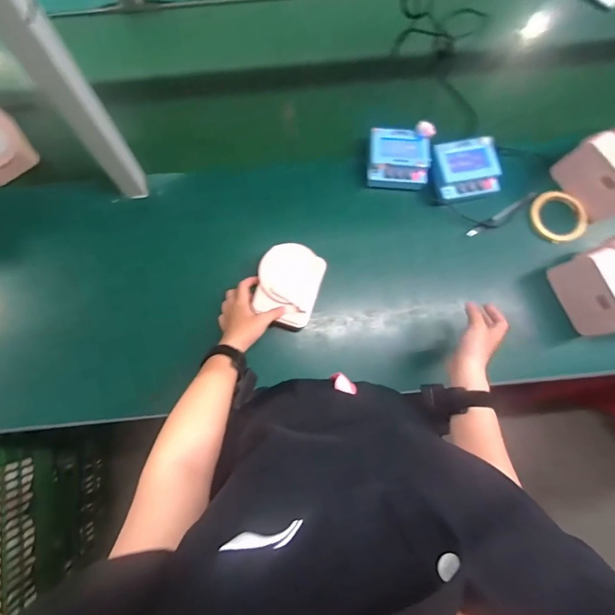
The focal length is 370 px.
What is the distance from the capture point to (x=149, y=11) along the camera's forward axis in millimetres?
752

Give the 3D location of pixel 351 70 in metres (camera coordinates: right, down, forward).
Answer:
(0.080, -0.453, 0.715)

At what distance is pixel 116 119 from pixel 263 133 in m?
0.34

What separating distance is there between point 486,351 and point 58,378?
32.82 inches

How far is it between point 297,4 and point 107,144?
0.48 meters

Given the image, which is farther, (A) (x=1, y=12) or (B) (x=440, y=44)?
(B) (x=440, y=44)

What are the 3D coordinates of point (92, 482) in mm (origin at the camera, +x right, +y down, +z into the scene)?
(-688, 555, 1130)

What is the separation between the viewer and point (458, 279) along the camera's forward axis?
0.71m

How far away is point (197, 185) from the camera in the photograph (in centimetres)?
88.9

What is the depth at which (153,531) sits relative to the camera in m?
0.29

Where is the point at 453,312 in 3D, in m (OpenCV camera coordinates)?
(0.252, 0.007, 0.688)

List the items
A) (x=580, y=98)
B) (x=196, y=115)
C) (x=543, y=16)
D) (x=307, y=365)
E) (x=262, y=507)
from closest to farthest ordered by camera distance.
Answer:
(x=262, y=507)
(x=307, y=365)
(x=196, y=115)
(x=543, y=16)
(x=580, y=98)

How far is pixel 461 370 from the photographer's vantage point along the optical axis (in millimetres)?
518

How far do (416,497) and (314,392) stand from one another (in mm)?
233

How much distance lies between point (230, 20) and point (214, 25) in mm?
39

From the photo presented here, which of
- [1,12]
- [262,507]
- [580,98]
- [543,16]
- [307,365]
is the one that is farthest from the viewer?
[580,98]

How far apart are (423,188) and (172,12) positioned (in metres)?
0.64

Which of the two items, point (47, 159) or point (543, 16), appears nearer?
point (47, 159)

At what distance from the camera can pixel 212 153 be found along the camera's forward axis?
0.87 meters

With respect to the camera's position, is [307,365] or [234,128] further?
[234,128]

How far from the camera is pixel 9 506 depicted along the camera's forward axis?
2.489 feet

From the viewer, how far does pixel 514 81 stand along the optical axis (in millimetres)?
1094

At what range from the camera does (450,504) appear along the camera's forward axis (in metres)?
0.24
